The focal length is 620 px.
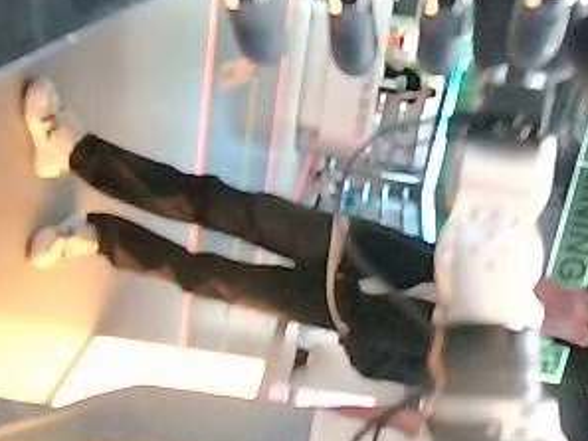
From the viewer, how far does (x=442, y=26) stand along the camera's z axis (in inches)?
7.21

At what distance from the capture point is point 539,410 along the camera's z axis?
1.018 ft

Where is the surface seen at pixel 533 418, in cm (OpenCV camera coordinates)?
(12.6, 10.6, 31.0)

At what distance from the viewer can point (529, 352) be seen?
307 mm

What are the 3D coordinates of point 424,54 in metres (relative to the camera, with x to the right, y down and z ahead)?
(0.042, -0.054, 0.200)

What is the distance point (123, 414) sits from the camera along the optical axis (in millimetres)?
1153

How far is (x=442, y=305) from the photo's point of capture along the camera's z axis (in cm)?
35.0

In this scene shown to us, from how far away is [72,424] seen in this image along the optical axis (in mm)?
1172

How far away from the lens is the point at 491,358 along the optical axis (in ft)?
1.019

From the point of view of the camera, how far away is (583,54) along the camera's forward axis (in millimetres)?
71

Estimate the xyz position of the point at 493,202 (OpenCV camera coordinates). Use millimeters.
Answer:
(119, -11, 357)

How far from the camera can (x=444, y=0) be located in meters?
0.188
